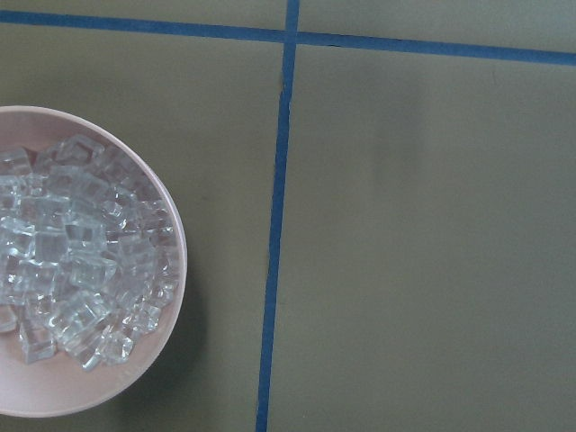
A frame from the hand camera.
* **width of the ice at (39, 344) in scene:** 1 in
